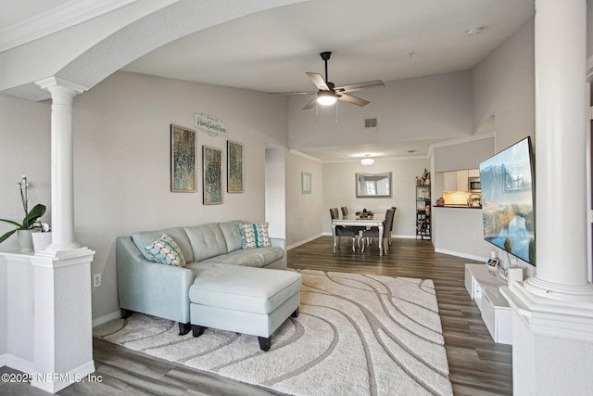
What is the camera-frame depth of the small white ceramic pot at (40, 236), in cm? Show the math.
Edges: (41, 222), (41, 250)
Actual span across the view ≈ 19.7 cm
Apparent span = 250 - 222 = 28 px
Focal length ≈ 310 px
Distance = focal length × actual span / apparent span = 310 × 19.7 / 28 = 218.1 cm
